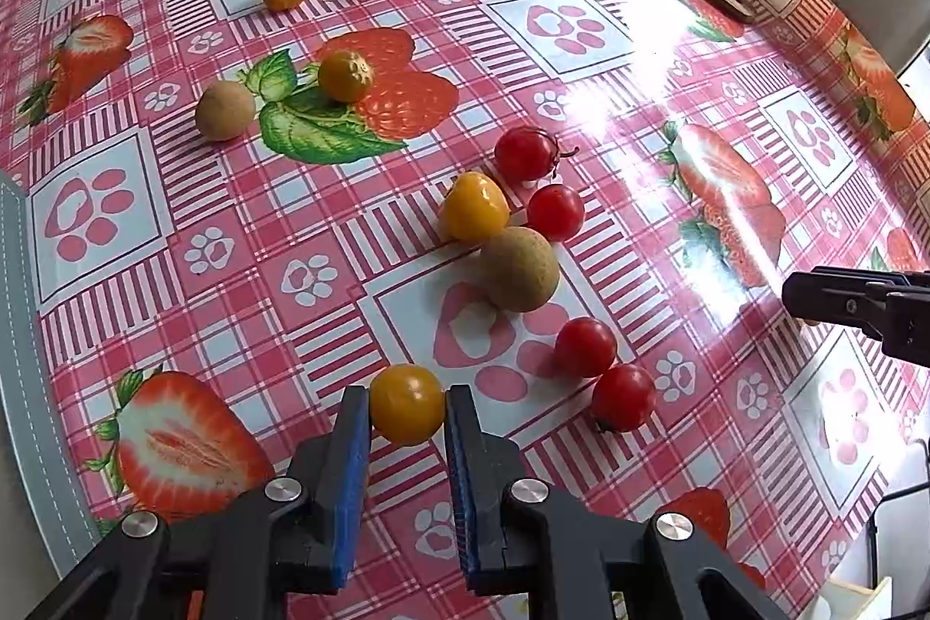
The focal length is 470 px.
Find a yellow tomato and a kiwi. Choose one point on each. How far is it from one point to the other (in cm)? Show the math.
Yellow tomato: pixel (405, 396), depth ≈ 11.4 cm
Kiwi: pixel (520, 271), depth ≈ 13.9 cm
Difference in the image plane ≈ 4.6 cm
Depth difference = 13.9 - 11.4 = 2.5 cm
Total distance = sqrt(difference in the image plane^2 + depth difference^2) = sqrt(4.6^2 + 2.5^2) = 5.2 cm
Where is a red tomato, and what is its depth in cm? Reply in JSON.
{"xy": [584, 348], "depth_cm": 13.9}
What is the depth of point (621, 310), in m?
0.159
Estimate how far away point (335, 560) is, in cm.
6.7
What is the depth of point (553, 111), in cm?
19.2
